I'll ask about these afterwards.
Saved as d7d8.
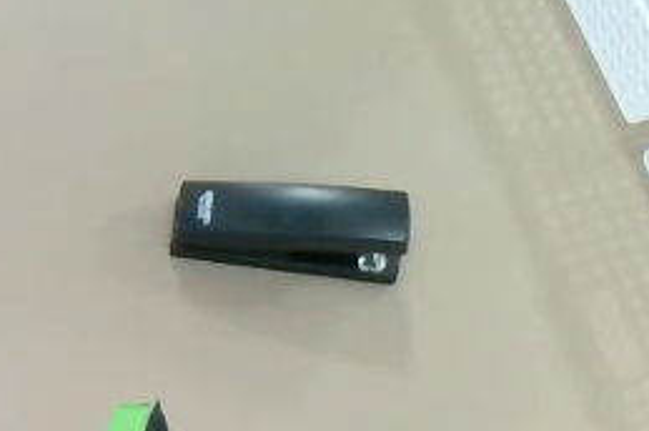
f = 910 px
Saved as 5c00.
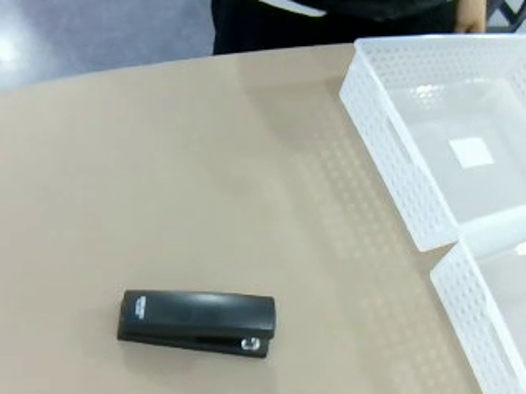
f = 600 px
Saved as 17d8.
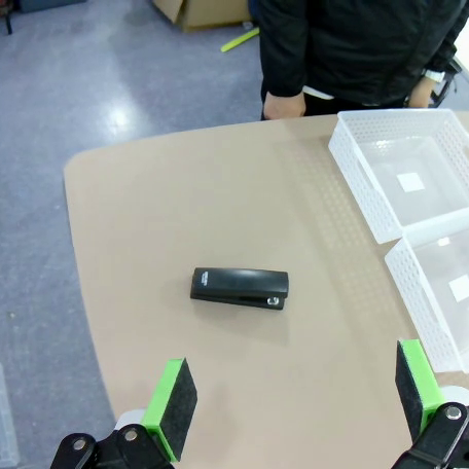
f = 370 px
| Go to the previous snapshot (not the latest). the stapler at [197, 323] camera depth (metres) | 0.43 |
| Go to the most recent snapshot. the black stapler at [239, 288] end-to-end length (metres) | 0.11 |
